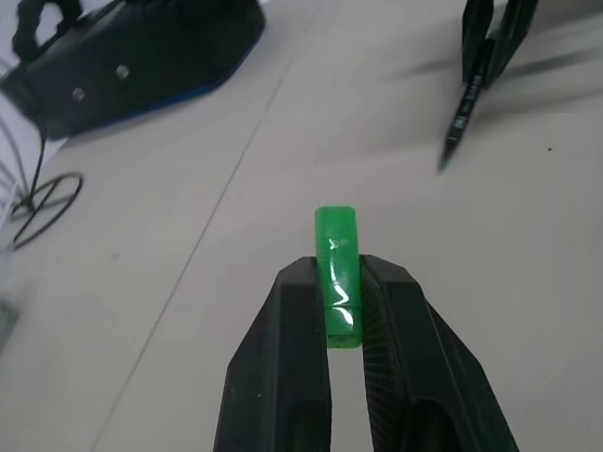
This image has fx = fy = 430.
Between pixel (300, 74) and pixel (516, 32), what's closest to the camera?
pixel (516, 32)

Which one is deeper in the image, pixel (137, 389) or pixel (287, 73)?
pixel (287, 73)

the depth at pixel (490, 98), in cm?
about 26.1 centimeters

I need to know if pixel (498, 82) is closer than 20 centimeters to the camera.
no

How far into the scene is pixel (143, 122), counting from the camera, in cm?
about 54.2 centimeters

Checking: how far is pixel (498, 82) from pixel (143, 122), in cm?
about 42.2 centimeters

